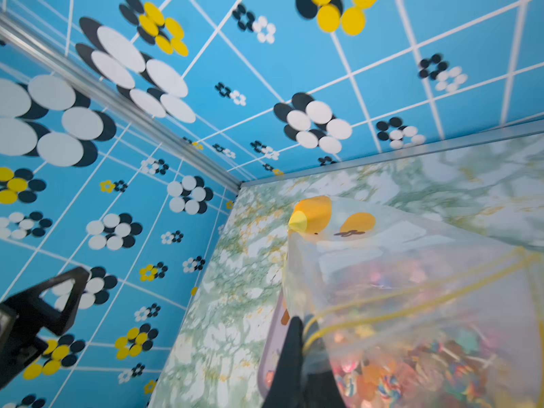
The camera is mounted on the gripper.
camera to the spot at pixel (50, 374) distance pls
[millimetres] Return JSON.
Answer: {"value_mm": 589}
How far does the spot at pixel (158, 38) lie from the point of view of this shot (millimetres)? Return JSON.
Answer: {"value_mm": 454}
Between the spot at pixel (158, 38) and the spot at pixel (209, 383), how far is it (millimetres)? Return JSON.
Answer: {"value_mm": 658}
Check whether the distance from the camera to the spot at pixel (421, 154) exceeds 200 mm. Return JSON.
Answer: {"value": true}
Give me the depth of the spot at pixel (209, 392). [millimetres] Return JSON.
Answer: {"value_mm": 499}
What's the distance to the spot at pixel (539, 195) from the camera position (millimetres)? Return JSON.
Answer: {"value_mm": 247}
